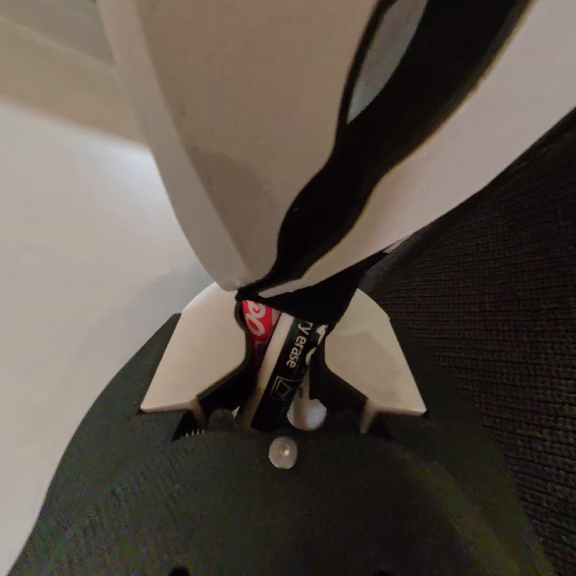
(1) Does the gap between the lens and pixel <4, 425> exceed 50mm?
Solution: yes
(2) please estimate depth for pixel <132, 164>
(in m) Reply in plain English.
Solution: The depth of pixel <132, 164> is 0.182m.
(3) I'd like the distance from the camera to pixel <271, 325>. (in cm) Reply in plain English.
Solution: The camera is separated from pixel <271, 325> by 8.8cm.
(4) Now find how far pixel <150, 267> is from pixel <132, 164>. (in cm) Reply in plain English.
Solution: The direct distance between pixel <132, 164> and pixel <150, 267> works out to 8.3cm.
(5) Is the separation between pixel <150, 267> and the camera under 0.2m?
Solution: yes
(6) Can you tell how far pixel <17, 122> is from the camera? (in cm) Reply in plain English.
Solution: Along the camera's viewing axis, pixel <17, 122> is 15.4cm out.
